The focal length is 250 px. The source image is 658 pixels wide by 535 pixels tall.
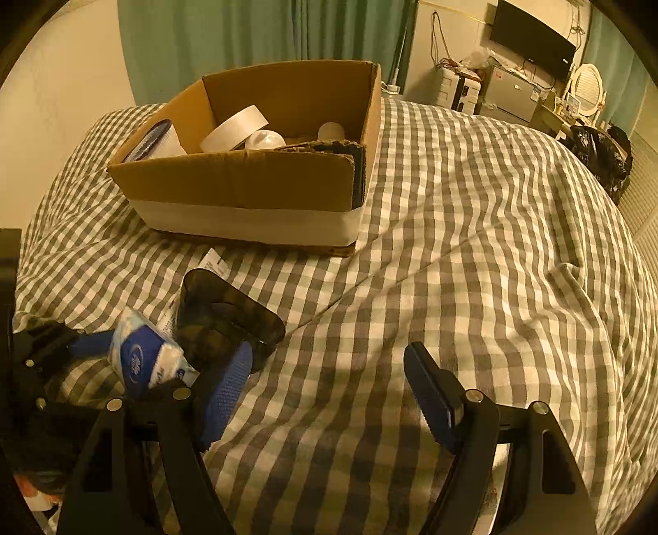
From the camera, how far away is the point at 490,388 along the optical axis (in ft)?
0.320

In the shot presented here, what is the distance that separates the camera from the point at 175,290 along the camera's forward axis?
20.0 cm

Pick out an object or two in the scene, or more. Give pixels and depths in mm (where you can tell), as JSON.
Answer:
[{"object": "open cardboard box", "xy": [246, 181], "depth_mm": 143}, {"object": "tape roll", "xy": [237, 127], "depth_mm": 223}, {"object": "black bag", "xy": [596, 156]}]

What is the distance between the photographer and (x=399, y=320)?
0.518 feet

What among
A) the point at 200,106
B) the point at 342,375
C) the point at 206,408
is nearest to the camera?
the point at 206,408

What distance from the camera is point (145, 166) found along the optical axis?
13.4cm

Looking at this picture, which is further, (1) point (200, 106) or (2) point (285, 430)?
(1) point (200, 106)

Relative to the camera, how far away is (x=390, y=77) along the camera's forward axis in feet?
5.144

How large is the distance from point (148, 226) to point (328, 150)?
0.688 ft

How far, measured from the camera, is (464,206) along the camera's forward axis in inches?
8.11

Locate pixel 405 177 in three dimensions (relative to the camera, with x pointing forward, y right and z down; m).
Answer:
(0.255, 0.084, -0.108)

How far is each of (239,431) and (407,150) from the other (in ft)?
1.064

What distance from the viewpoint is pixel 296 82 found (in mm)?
228

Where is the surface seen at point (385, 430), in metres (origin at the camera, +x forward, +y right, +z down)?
(0.099, 0.026, 0.071)

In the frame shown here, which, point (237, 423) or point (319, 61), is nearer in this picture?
point (237, 423)

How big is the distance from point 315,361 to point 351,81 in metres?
0.280

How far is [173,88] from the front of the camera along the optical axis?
0.700 metres

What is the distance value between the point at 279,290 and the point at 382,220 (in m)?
0.116
